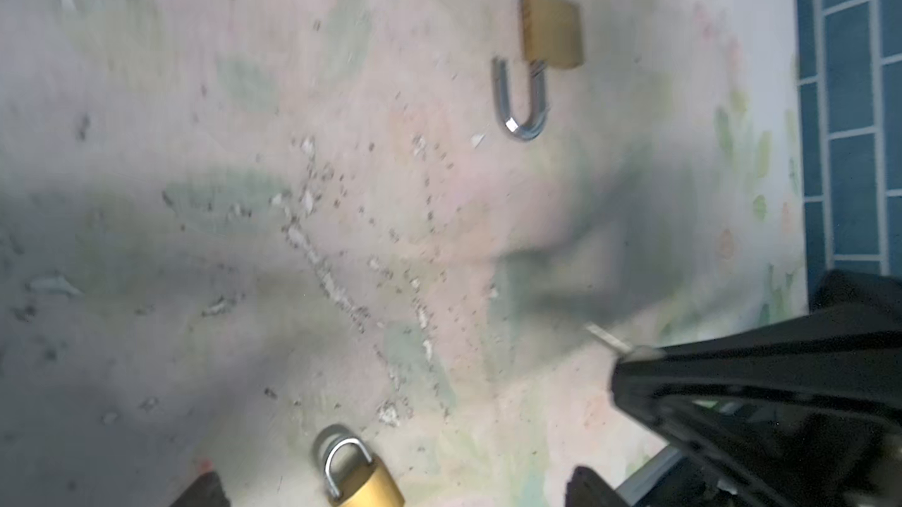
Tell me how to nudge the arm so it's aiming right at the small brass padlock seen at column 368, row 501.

left by 0.7 centimeters, down by 4.7 centimeters

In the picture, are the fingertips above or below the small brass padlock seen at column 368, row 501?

above

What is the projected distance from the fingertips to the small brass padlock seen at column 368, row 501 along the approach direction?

around 2.9 centimeters

